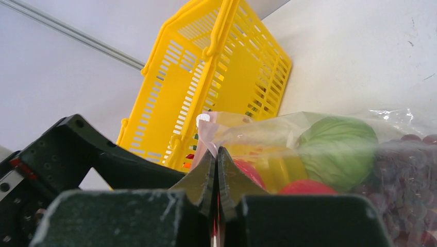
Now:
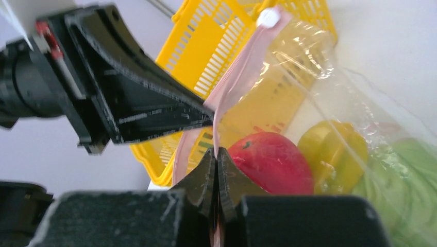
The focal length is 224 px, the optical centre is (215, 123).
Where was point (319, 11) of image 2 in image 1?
[267, 43]
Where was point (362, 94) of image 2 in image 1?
[324, 107]
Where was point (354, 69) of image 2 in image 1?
[312, 86]
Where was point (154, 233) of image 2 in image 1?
on the gripper
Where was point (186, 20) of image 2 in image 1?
[155, 72]
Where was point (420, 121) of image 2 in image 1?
[378, 120]
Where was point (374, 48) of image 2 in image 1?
[324, 65]
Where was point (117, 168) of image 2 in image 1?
hidden
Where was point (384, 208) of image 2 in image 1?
hidden
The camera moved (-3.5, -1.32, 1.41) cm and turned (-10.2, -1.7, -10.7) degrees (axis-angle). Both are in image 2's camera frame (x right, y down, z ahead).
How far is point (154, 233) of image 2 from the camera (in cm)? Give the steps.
In image 1: it moves with the camera, so can't triangulate
Depth ~ 3.0 cm
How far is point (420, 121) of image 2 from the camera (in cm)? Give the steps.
In image 1: (378, 120)
Lens distortion: too large to triangulate
Depth ~ 33.0 cm
